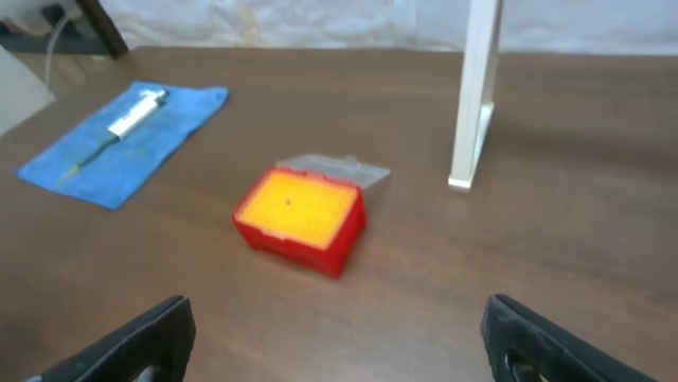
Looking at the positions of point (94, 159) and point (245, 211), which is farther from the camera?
point (94, 159)

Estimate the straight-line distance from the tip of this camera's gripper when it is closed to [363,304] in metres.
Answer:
0.260

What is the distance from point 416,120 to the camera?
0.520 m

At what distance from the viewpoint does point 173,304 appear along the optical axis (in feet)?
0.290

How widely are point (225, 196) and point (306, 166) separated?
4.84 inches

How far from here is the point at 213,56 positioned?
822 mm

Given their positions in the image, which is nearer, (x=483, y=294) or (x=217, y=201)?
(x=483, y=294)

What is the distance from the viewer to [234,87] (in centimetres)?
70.0

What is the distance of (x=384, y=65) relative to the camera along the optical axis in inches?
25.33

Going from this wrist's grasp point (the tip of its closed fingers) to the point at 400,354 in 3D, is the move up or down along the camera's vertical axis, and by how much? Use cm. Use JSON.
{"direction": "down", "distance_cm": 11.2}

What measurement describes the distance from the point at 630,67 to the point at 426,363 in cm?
52.5

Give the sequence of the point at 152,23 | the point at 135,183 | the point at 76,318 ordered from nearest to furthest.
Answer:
1. the point at 76,318
2. the point at 135,183
3. the point at 152,23

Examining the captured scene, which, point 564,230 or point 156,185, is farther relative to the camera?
point 156,185

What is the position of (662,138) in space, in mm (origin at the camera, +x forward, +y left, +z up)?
(407, -385, 66)

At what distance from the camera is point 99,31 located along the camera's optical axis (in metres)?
0.974

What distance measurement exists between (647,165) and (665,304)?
0.172m

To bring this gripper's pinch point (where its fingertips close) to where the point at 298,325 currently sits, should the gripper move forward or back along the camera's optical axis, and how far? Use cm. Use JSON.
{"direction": "forward", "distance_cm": 24.5}

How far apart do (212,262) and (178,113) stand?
0.384 meters

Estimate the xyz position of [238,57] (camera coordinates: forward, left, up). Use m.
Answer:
(0.789, 0.224, 0.311)

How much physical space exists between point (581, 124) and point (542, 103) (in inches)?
2.42

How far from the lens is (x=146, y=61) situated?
0.890 metres

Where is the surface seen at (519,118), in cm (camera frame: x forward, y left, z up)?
(47.9, -25.3, 10.5)

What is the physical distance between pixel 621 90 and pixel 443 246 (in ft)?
1.177

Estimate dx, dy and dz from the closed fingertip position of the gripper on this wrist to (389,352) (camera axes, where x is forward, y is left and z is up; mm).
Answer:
(211, -47, -112)

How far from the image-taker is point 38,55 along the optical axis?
132.9 centimetres

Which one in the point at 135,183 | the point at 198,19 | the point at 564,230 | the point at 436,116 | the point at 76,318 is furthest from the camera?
the point at 198,19

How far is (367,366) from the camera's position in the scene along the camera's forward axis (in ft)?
1.005
